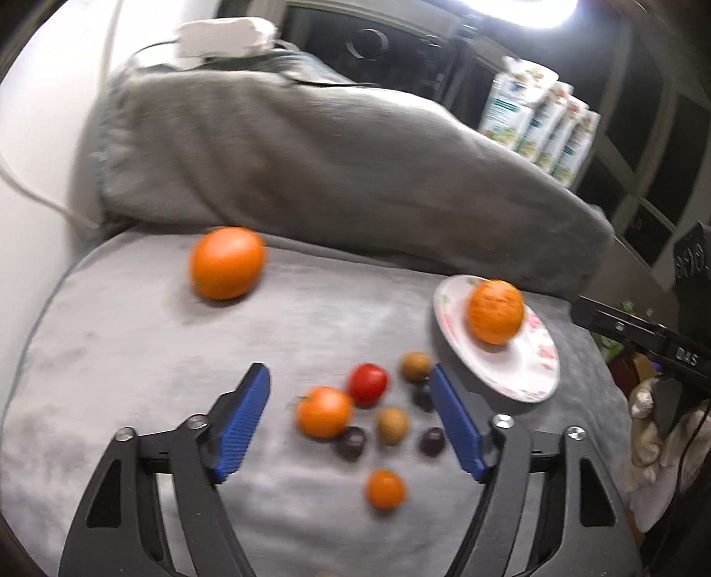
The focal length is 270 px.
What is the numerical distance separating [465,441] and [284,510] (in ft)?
0.423

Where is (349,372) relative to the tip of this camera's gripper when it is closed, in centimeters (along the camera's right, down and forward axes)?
(-0.1, 3.0, 9.0)

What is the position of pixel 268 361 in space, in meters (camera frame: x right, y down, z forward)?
(-0.066, 0.054, 0.207)

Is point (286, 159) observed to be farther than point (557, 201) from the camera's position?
No

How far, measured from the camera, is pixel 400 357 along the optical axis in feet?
0.806

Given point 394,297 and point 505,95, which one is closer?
point 394,297

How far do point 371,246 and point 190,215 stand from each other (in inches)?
8.88

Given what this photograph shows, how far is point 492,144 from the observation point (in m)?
0.257

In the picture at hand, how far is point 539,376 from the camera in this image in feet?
0.813

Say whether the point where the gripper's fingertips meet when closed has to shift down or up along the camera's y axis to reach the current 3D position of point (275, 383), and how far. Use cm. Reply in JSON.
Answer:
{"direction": "down", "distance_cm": 3.3}

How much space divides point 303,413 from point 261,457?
44 millimetres

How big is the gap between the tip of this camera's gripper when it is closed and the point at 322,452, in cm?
8.5

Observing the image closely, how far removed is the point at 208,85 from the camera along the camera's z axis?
187mm

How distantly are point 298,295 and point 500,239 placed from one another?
0.932 ft

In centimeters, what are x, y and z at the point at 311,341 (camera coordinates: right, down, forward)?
(-3.4, 4.1, 23.3)

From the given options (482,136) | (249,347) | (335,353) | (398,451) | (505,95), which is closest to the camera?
(398,451)

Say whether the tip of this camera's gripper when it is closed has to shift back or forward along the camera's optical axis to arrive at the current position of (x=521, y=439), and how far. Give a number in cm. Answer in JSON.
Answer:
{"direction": "back", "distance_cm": 6.8}

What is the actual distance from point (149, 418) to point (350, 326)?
0.633 feet

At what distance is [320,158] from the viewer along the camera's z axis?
246 millimetres

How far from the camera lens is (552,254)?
0.369 meters

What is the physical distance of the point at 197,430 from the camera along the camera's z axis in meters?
0.067

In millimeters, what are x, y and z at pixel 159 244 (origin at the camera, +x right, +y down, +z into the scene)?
(-222, -59, 258)

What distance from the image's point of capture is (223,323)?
219mm

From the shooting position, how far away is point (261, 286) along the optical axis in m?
0.260

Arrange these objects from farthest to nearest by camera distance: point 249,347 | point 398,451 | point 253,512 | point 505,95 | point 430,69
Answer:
point 505,95, point 430,69, point 249,347, point 398,451, point 253,512

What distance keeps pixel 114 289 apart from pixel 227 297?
0.130 metres

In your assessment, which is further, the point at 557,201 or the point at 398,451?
the point at 557,201
